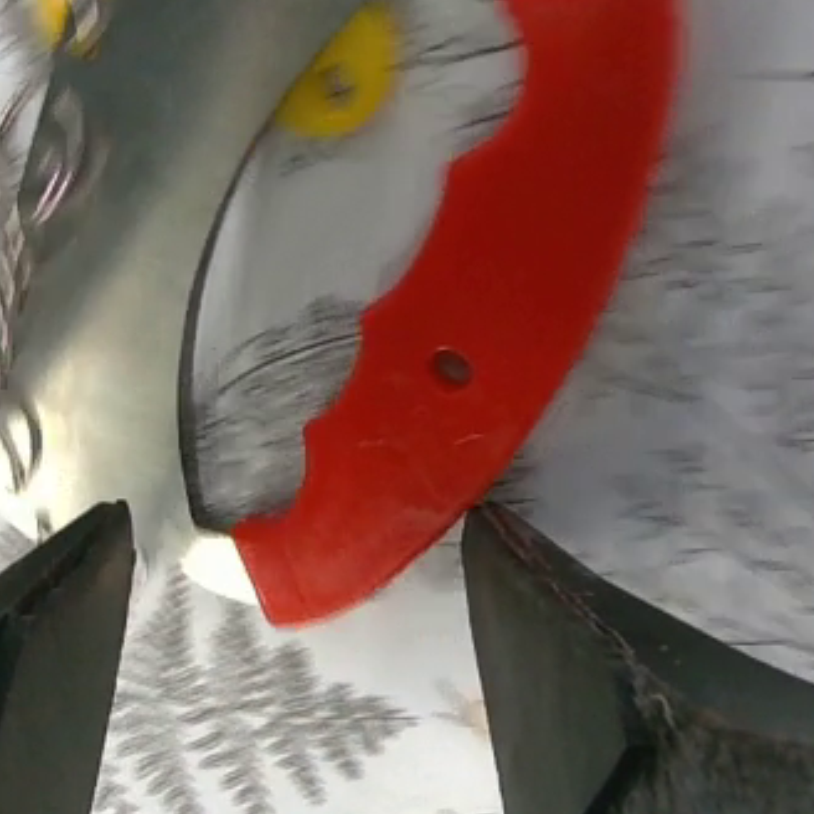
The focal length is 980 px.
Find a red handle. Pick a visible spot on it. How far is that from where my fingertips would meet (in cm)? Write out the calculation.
Where the fingertips would meet: at (299, 522), depth ≈ 14.9 cm
Red handle: at (475, 341), depth ≈ 13.8 cm
Forward = object depth − fingertip depth = 13.8 − 14.9 = -1.1 cm
Right of the fingertips ≈ 2.5 cm
Down from the fingertips ≈ -2.7 cm
Straight-line distance = √(forward² + right² + down²) = √((-1.1)² + 2.5² + (-2.7)²) = 3.8 cm
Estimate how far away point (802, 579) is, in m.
0.135
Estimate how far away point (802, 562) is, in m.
0.134
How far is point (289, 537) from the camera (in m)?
0.164
